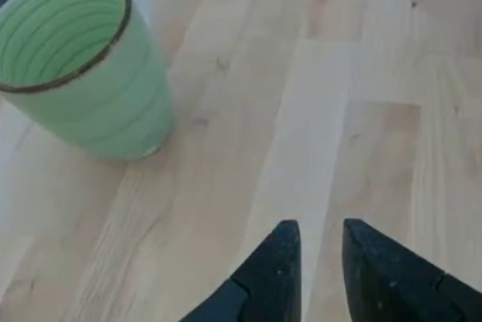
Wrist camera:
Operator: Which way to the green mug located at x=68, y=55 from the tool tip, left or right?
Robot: Left
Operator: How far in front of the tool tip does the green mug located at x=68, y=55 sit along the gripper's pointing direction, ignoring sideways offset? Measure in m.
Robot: 0.194 m
